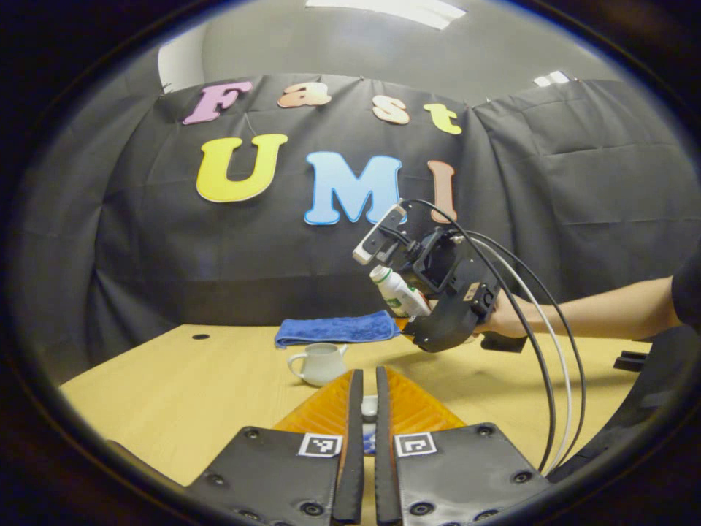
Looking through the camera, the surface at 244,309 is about 75 cm away.
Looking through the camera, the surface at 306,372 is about 38 cm away.
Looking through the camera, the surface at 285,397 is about 33 cm away.
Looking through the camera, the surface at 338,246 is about 82 cm away.
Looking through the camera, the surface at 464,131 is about 102 cm away.
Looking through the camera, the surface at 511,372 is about 33 cm away.
